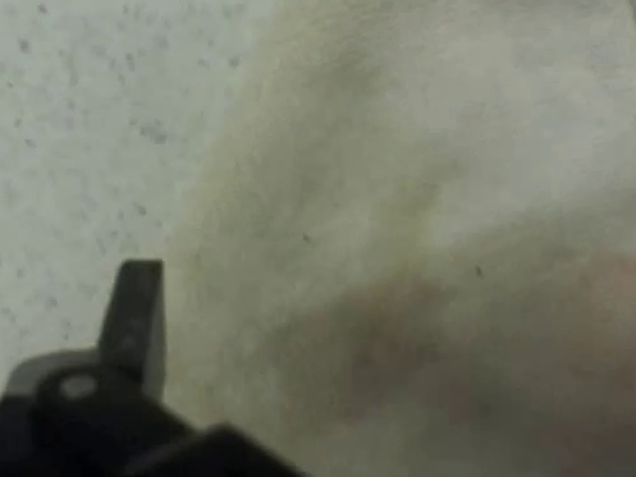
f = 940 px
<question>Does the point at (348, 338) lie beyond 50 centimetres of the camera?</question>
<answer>no</answer>
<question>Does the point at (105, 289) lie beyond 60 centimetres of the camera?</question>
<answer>no</answer>
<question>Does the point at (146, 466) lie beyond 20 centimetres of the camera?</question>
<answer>no</answer>
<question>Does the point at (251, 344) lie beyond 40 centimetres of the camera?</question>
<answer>no</answer>
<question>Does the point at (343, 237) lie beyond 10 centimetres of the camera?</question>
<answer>yes</answer>
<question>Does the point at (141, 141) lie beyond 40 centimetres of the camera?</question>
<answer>no</answer>
